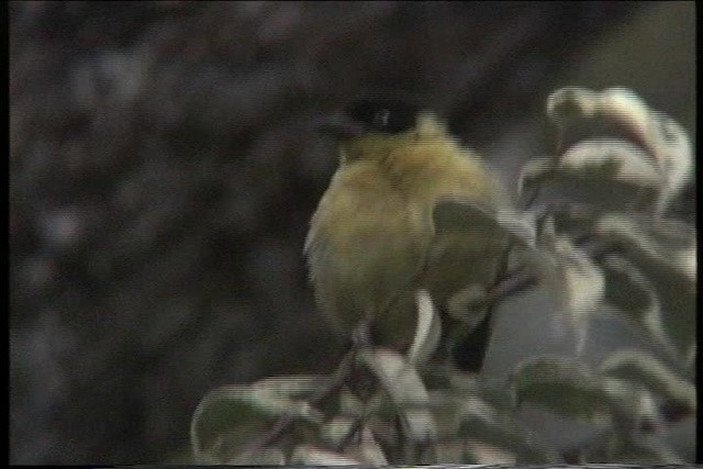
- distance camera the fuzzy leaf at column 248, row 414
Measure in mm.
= 338
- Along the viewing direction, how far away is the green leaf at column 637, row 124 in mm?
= 339
